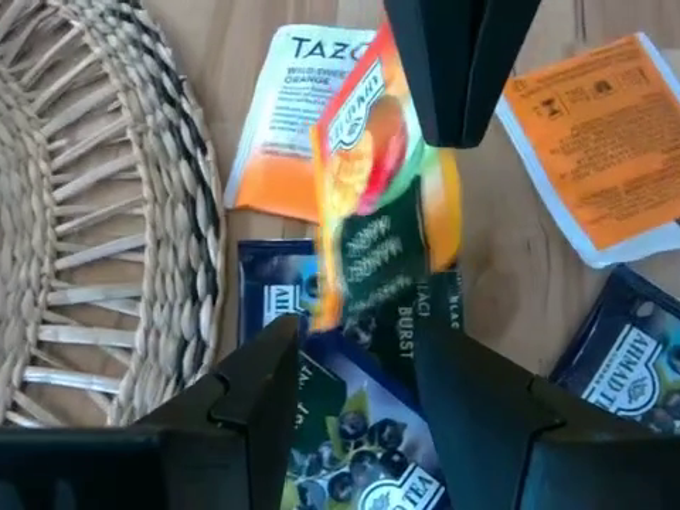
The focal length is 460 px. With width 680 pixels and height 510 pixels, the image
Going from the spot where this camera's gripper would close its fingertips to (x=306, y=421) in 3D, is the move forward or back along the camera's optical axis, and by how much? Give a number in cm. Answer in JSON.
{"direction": "forward", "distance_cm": 3.3}

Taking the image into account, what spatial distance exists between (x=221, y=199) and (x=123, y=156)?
4.4cm

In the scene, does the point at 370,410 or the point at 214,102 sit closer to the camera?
the point at 370,410

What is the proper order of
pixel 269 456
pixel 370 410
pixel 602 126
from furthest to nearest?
pixel 602 126
pixel 370 410
pixel 269 456

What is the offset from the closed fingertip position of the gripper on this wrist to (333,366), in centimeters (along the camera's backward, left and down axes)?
(-3.7, 0.8, 1.6)

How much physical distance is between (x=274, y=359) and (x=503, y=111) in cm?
13.3

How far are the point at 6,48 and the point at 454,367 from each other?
0.736 ft

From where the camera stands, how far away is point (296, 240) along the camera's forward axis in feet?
0.53

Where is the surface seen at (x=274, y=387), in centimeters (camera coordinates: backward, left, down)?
(-7.2, 1.0, 2.1)

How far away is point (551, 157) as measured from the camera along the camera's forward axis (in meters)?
0.16

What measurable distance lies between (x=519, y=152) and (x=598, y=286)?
0.173 ft

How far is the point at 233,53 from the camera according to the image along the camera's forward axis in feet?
0.60

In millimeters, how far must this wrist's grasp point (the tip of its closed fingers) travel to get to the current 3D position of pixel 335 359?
41

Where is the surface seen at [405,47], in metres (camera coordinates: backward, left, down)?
(-0.089, -0.013, -0.040)

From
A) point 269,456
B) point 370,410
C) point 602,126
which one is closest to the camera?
point 269,456

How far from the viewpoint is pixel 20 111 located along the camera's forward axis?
0.18 meters

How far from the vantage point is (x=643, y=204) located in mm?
153

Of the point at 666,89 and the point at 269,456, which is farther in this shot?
the point at 666,89

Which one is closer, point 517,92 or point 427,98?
point 427,98

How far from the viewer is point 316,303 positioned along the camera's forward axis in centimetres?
15.3

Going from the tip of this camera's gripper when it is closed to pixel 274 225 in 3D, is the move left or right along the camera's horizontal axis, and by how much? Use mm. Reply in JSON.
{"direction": "left", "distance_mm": 30}

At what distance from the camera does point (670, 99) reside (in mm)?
165

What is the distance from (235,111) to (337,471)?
133 mm

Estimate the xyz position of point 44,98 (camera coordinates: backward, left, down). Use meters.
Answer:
(-0.182, 0.121, -0.064)

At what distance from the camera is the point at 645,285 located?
150mm

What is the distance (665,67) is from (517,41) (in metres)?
0.12

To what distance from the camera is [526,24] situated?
8.3cm
